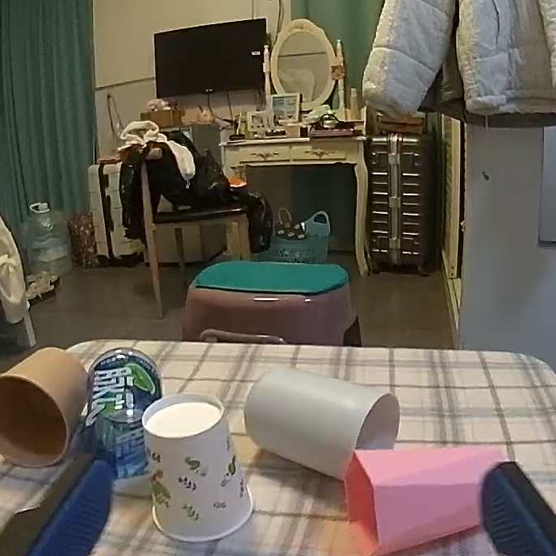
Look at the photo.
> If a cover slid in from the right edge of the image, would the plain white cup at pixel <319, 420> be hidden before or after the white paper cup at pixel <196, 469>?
before
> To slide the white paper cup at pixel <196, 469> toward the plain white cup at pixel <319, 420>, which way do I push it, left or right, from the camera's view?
right
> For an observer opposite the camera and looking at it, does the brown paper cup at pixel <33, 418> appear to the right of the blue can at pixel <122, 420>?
yes
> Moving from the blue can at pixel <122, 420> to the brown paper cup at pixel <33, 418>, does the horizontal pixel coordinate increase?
no
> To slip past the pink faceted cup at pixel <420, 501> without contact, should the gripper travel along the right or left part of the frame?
left
